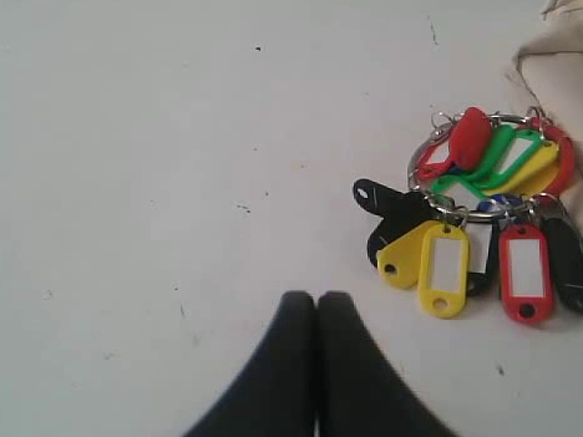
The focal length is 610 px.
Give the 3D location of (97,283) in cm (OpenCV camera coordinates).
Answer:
(-9.0, 3.0, 29.4)

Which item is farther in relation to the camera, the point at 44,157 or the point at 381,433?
the point at 44,157

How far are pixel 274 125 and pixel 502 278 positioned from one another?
0.17m

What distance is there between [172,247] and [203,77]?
0.15 meters

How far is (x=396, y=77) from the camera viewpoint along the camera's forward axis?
411mm

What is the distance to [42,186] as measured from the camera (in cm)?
33.9

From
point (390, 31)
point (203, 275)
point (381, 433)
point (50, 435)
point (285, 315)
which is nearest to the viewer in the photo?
point (381, 433)

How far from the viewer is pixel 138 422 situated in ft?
0.81

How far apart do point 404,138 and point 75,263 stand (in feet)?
0.65

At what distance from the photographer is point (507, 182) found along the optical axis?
12.49 inches

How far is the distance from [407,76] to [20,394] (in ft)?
0.97

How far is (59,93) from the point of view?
39.9cm

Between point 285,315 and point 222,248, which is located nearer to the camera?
point 285,315

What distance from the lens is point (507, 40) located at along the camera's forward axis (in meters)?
0.44

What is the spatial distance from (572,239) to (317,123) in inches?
6.33

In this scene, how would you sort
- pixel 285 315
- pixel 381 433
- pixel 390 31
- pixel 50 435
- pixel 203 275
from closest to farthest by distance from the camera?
pixel 381 433
pixel 285 315
pixel 50 435
pixel 203 275
pixel 390 31

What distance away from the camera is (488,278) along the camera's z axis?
0.29m

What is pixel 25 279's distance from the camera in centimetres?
29.6

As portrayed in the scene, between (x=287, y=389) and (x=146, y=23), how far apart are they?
0.43 m

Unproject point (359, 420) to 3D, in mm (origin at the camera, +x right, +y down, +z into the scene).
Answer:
(8, 24, 76)

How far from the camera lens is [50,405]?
253 mm

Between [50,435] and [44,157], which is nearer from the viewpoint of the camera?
[50,435]

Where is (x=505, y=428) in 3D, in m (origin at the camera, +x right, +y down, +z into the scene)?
(0.083, 0.082, 0.245)
